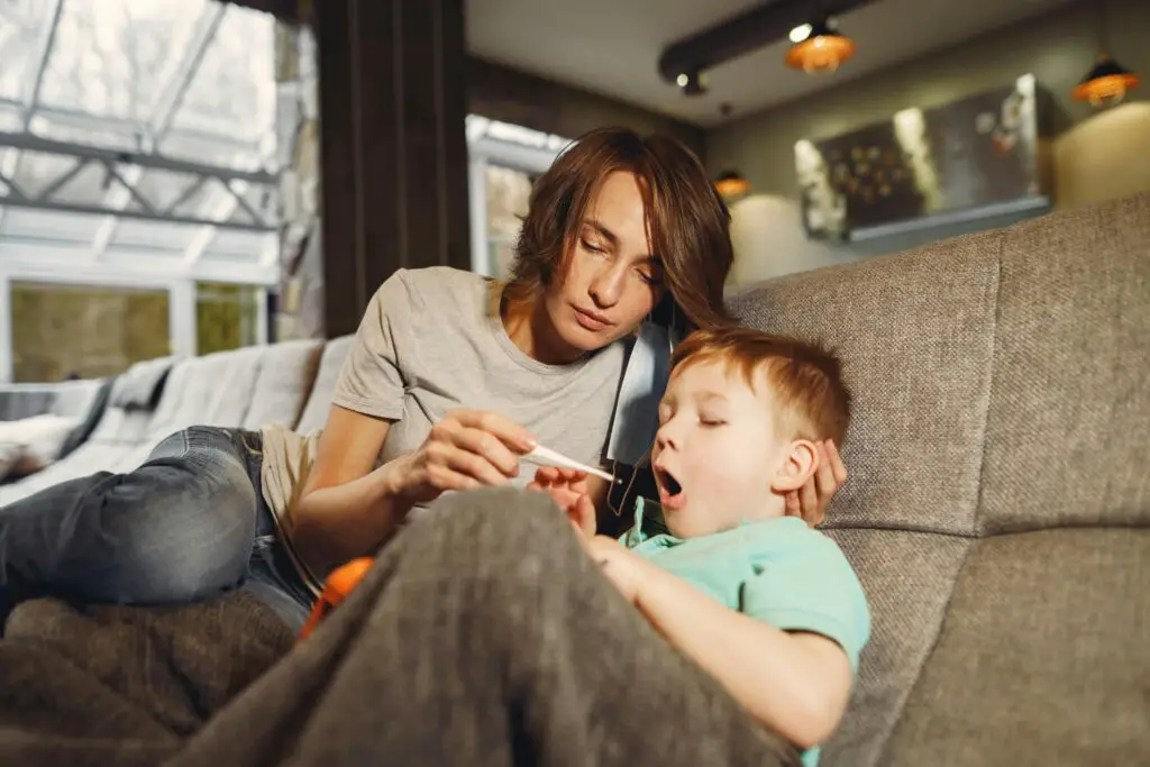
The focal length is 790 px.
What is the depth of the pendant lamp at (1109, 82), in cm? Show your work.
Endpoints: (1116, 60), (1080, 102)
Actual size ≈ 27.4 cm
Size in the image = √((1116 − 1080)² + (102 − 60)²) = 55 px
Distance = focal length × actual size / size in the image = 790 × 27.4 / 55 = 393.6 cm
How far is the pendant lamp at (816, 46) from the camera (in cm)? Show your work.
Endpoints: (831, 24), (789, 67)
Actual size ≈ 28.5 cm
Size in the image = √((831 − 789)² + (67 − 24)²) = 60 px
Distance = focal length × actual size / size in the image = 790 × 28.5 / 60 = 375.2 cm
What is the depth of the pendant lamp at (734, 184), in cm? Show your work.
Endpoints: (714, 184), (749, 184)
Actual size ≈ 25.3 cm
Size in the image = 749 − 714 = 35 px
Distance = focal length × actual size / size in the image = 790 × 25.3 / 35 = 571.1 cm
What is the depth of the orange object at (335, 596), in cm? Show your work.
Endpoints: (373, 560), (300, 636)
Actual size ≈ 9.9 cm
Size in the image = √((373 − 300)² + (636 − 560)²) = 105 px
Distance = focal length × actual size / size in the image = 790 × 9.9 / 105 = 74.5 cm
